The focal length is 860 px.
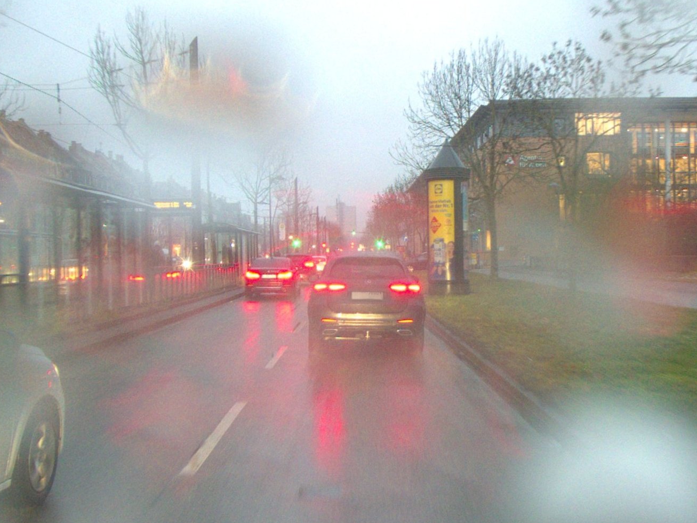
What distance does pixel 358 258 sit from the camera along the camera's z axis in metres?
12.9

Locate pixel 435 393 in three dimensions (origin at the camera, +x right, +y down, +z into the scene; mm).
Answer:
(1288, 1857, 12727)

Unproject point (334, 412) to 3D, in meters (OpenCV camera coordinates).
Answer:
(-0.21, 2.12, 12.70)

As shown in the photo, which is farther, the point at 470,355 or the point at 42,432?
the point at 470,355

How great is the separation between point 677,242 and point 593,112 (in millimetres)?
29234

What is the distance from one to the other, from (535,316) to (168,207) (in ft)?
53.4

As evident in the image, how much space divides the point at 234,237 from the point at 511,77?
59.0 ft

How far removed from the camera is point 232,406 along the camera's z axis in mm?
8814

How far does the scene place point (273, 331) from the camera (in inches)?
504

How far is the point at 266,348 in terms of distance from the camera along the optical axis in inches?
507

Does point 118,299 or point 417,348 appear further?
point 118,299

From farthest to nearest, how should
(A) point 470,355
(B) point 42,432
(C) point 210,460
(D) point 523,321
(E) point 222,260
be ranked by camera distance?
(E) point 222,260
(D) point 523,321
(A) point 470,355
(C) point 210,460
(B) point 42,432

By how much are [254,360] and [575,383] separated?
5.36m

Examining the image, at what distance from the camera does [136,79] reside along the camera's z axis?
84.2 ft

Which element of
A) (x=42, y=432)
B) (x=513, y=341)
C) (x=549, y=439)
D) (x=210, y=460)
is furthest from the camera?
(x=513, y=341)

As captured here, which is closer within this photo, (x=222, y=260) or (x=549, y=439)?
(x=549, y=439)

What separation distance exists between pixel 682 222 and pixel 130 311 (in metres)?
38.8

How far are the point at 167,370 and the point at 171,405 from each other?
2.93m

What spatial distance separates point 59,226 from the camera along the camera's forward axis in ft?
49.0

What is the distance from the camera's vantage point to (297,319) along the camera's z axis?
42.1 feet

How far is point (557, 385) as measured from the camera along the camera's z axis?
9211 mm

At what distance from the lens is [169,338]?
16.7 meters

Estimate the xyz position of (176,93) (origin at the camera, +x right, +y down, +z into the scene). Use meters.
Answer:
(-4.58, -4.29, 23.33)
